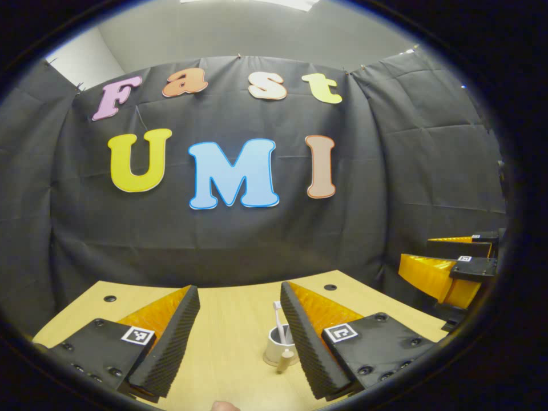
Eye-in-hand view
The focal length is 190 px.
How far away from the viewer does the point at (236, 112) sit (cm)? Reply in plain English. -> Around 61.9 cm.
Range to the wooden desktop at pixel (228, 326) (cm)? Reply in plain English. -> 40.5 cm, roughly.
I need to know if the point at (358, 289) is closer than 30 cm to the camera. True or false? -> False.
the depth at the point at (207, 251) (cm)? Reply in plain English. -> About 63.8 cm.
Estimate how far from the lens the point at (364, 224) is. Give it in cm. Reply in plain English. -> The depth is 74.0 cm.
Depth estimate for the point at (366, 309), please. Give it in cm. Reply in plain English. -> Looks like 40.2 cm.
Depth reading at the point at (327, 140) (cm)? Reply in plain English. -> Approximately 71.5 cm.
I need the actual distance from the wooden desktop at pixel (228, 326) to the point at (207, 251), not the on-screen one. Give it in cm. Reply in plain English. -> Just about 33.2 cm.
